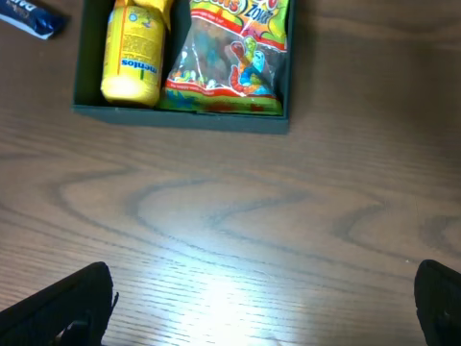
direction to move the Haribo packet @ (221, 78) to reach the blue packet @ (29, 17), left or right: left
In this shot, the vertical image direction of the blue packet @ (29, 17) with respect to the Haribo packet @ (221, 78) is up.
